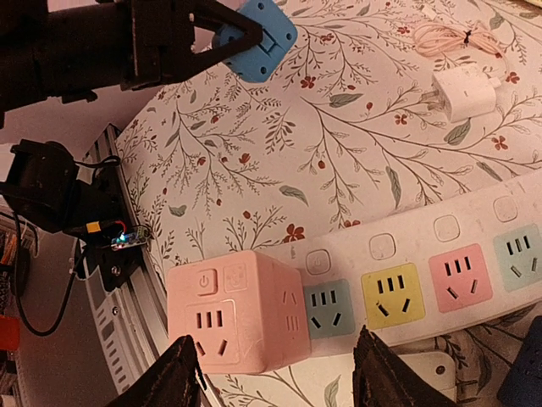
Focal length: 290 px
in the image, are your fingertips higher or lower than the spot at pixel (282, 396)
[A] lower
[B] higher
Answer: B
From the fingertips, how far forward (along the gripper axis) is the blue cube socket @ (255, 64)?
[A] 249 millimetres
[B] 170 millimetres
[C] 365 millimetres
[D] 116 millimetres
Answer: B
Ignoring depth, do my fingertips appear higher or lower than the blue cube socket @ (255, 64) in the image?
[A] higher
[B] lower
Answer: B
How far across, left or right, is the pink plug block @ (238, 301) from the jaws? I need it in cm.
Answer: left by 1.7 centimetres
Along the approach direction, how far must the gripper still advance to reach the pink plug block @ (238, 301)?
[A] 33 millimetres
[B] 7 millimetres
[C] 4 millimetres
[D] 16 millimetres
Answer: A
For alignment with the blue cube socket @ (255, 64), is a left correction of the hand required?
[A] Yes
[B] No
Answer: A
